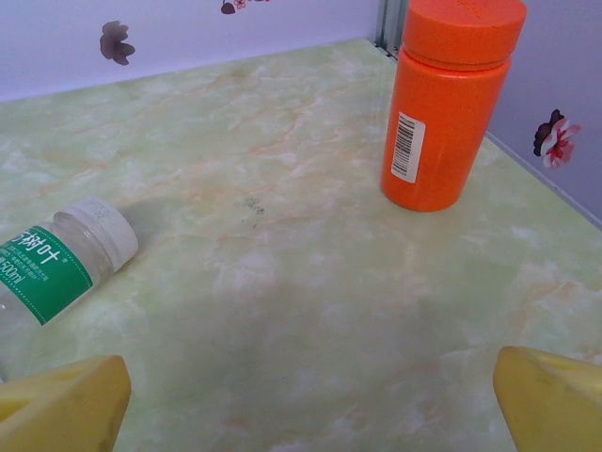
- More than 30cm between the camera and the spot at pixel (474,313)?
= No.
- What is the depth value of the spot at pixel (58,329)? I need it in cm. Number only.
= 18.1
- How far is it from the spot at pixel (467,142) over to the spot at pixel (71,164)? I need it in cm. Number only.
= 27.3
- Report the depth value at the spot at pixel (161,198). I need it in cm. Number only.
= 24.3
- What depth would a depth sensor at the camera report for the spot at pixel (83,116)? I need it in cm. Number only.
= 31.9
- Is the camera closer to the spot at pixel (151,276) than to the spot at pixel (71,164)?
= Yes.
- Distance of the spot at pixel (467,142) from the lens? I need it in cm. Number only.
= 18.9
